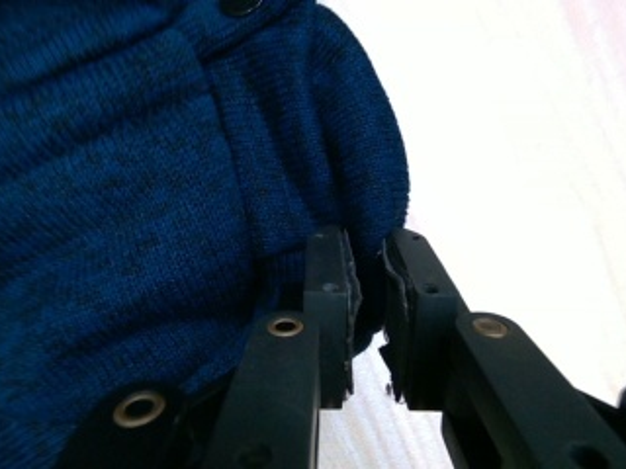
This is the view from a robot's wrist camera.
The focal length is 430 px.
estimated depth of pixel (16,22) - 4.2 in.
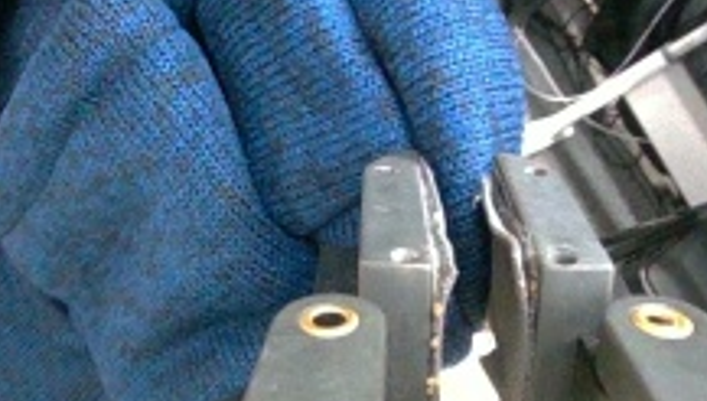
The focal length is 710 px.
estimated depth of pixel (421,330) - 3.1 in.
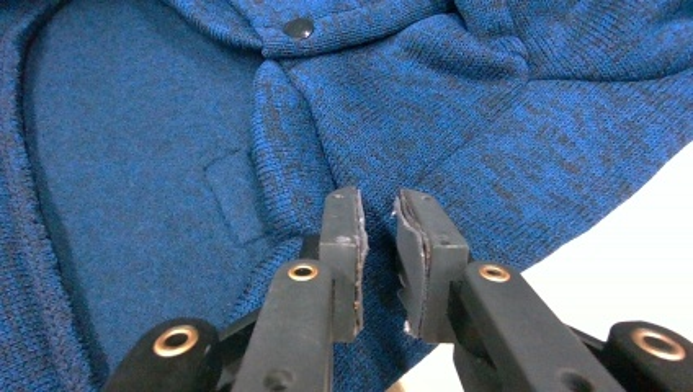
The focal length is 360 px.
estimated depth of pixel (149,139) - 4.8 in.
